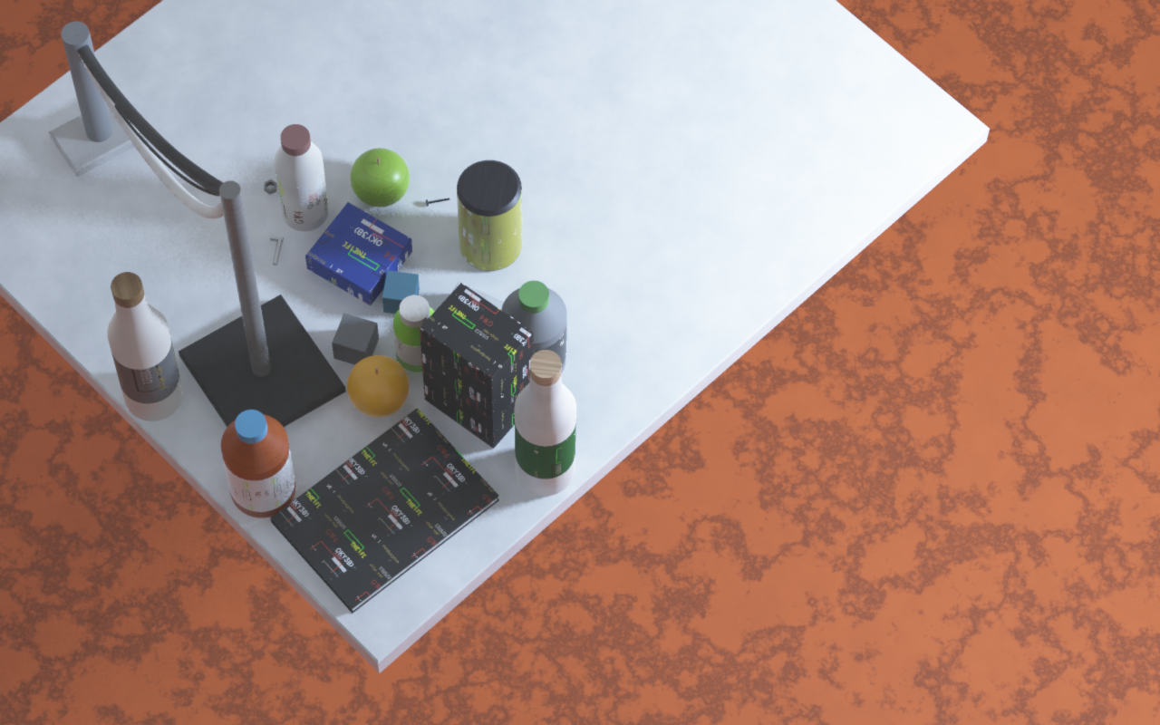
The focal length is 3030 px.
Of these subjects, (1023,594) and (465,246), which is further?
(1023,594)

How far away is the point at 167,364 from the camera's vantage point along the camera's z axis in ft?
9.81

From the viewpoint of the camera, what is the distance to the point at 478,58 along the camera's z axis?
10.750 ft

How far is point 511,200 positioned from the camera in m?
3.06

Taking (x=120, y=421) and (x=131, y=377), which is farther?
(x=120, y=421)

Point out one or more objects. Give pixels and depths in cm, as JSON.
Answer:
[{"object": "bottle", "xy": [142, 352], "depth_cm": 294.5}, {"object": "book", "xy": [384, 509], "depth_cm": 301.8}]

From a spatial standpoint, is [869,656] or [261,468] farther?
[869,656]

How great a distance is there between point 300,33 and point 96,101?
0.26 m

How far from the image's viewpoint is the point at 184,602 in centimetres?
376.4

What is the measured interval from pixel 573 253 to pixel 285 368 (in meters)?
0.33

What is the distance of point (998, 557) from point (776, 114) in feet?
2.69

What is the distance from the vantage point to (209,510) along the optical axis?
3822 mm

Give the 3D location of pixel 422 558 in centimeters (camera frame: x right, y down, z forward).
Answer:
(-15.6, 19.4, 300.5)

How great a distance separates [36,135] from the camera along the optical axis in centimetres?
322.5

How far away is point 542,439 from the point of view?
9.591 ft

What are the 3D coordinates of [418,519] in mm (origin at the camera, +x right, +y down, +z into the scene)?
(-161, 156, 3013)

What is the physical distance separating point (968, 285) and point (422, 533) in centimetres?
121.3

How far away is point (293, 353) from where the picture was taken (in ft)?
10.14
